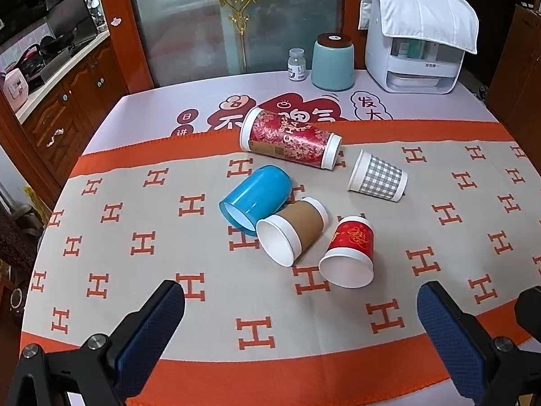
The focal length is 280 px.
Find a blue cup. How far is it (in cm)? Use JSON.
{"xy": [262, 193], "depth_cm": 39.1}
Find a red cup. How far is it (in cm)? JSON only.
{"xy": [350, 234], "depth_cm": 34.5}
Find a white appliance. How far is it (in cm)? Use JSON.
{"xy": [420, 34], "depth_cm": 50.0}
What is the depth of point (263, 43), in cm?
71.8
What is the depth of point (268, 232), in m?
0.366
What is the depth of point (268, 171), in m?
0.413
